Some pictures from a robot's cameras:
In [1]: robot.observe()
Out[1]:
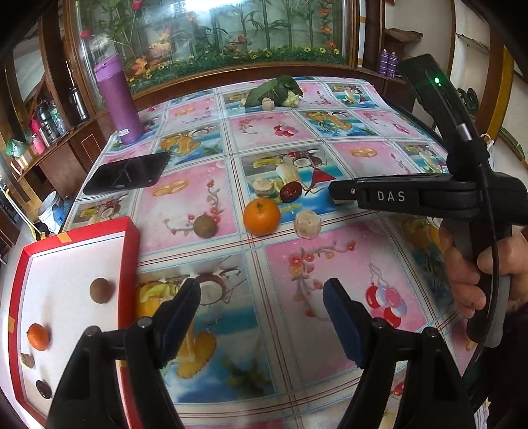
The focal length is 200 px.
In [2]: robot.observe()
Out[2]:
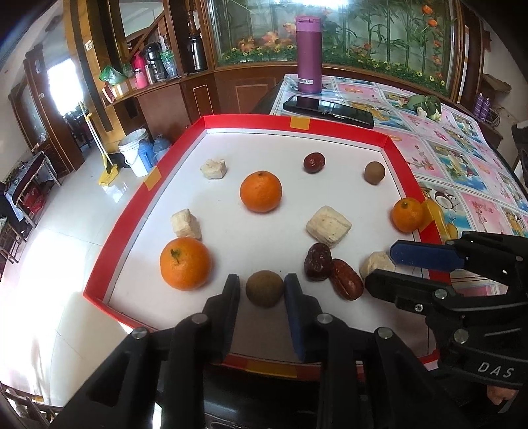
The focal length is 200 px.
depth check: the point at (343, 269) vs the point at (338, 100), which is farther the point at (338, 100)
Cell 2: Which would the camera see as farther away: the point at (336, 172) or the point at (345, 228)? the point at (336, 172)
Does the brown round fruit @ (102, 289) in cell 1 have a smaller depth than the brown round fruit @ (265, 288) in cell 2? nope
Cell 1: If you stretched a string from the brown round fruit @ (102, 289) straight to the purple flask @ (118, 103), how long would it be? ~15.2 inches
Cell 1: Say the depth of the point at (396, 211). ~3.9 inches
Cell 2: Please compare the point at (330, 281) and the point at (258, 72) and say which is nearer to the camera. the point at (330, 281)
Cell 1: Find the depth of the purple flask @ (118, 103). ~11.4 inches
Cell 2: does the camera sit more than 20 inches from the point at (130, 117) yep
